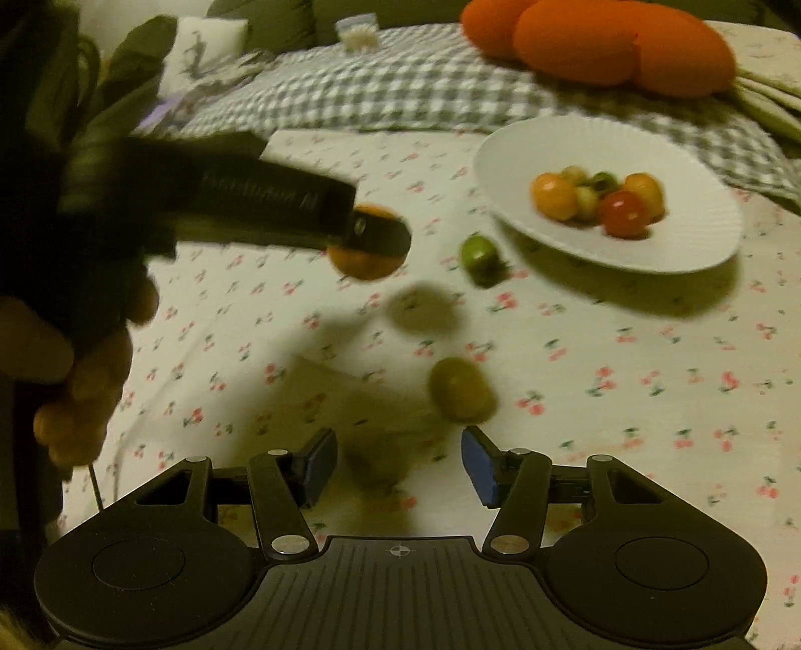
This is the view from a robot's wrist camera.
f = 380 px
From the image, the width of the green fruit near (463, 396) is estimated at 2.7 centimetres.
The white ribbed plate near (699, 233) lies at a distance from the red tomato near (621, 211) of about 6.4 centimetres.
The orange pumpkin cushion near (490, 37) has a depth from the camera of 29.5 centimetres.
